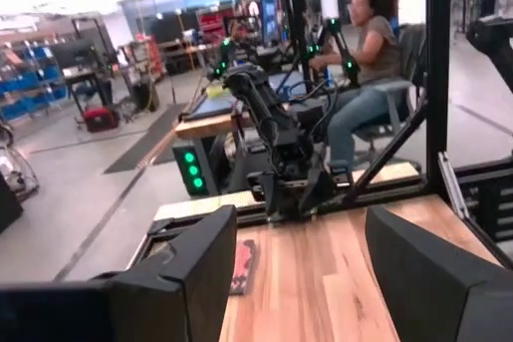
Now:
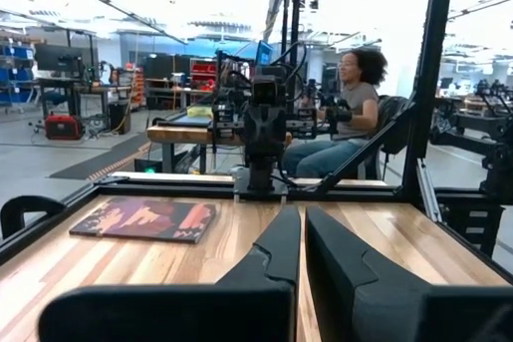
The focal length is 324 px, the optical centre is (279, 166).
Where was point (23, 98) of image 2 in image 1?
[56, 95]
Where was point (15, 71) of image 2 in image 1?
[41, 72]
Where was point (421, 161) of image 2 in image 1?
[443, 154]
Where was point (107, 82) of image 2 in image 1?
[124, 62]
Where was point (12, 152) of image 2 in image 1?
[66, 154]
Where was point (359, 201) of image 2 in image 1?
[386, 202]
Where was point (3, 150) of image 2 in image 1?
[58, 154]
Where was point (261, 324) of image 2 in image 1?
on the gripper
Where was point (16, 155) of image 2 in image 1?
[70, 157]
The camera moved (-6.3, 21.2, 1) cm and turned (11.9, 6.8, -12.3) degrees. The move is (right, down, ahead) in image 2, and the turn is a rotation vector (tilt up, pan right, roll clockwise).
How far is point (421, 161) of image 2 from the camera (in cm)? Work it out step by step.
Same point in image 1: (443, 154)
Lens distortion: small
Corrected for the turn = (443, 154) rotated by (-11.9, -6.8, 12.3) degrees = (392, 251)
Disparity in y = 251 - 161 = 90 px
Pixels from centre = 251 - 166 = 85 px
Depth = (focal length · move down - pixels from centre · move ahead) / disparity = (324 · 21.2 - 85 · 1) / 90 = (6868.8 - 85) / 90 = 6783.8 / 90 = 75.4 cm
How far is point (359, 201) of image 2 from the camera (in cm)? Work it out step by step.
Same point in image 1: (386, 202)
Lens distortion: small
Corrected for the turn = (386, 202) rotated by (-11.9, -6.8, 12.3) degrees = (332, 289)
Disparity in y = 289 - 201 = 88 px
Pixels from centre = 289 - 166 = 123 px
Depth = (focal length · move down - pixels from centre · move ahead) / disparity = (324 · 21.2 - 123 · 1) / 88 = (6868.8 - 123) / 88 = 6745.8 / 88 = 76.7 cm
